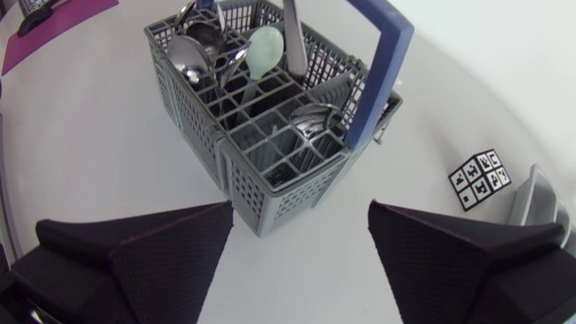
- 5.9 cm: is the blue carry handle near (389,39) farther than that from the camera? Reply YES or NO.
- YES
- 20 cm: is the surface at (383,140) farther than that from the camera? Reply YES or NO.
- YES
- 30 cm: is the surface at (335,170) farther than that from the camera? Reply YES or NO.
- NO
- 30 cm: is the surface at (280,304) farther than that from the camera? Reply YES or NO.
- NO
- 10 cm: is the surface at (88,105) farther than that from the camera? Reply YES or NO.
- YES
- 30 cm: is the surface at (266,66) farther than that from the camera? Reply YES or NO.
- NO
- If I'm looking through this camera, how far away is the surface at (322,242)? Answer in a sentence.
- Looking through the camera, the surface at (322,242) is about 25.4 cm away.
